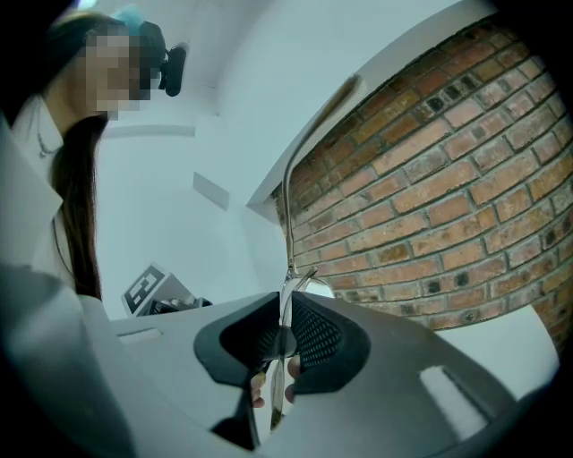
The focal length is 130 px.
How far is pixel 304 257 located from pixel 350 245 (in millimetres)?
228

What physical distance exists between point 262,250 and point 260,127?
0.515 metres

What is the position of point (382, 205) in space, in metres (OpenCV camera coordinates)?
(0.257, -0.059, 0.324)

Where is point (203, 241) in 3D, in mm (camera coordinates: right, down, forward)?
(-390, 70, 560)

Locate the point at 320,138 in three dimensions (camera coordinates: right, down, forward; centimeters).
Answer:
(10.0, -28.1, 37.8)

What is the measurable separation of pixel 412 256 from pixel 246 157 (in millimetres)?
683

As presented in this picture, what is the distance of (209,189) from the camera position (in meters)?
0.623

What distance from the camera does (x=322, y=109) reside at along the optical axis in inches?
10.60

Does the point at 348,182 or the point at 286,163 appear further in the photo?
the point at 286,163

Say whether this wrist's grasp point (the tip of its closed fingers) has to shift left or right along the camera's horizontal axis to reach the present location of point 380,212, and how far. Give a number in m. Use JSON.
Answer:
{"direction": "right", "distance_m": 0.261}

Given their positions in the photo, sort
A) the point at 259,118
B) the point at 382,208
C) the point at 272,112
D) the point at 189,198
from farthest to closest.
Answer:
1. the point at 189,198
2. the point at 259,118
3. the point at 272,112
4. the point at 382,208

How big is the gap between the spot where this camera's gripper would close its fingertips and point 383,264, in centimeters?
36.1

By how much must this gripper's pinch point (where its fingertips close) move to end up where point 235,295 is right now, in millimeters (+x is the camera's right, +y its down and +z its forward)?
(-229, 251, 430)

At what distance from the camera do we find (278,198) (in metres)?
0.680

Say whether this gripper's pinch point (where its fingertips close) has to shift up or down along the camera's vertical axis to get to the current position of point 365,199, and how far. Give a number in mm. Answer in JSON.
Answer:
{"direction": "up", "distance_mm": 134}

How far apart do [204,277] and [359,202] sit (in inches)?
26.15

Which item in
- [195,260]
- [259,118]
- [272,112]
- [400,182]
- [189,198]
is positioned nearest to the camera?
[400,182]

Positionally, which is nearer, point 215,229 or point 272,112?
point 272,112

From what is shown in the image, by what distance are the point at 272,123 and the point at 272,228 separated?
45.3 centimetres

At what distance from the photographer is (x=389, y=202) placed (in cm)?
30.8

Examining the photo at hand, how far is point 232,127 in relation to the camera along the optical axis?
62.6cm

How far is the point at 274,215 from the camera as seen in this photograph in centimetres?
69.5

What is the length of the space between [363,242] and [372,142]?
298 millimetres

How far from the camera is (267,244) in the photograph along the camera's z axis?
63.1cm

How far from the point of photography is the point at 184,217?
55.4cm

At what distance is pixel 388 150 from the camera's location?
11.31 inches

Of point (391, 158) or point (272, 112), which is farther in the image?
point (272, 112)
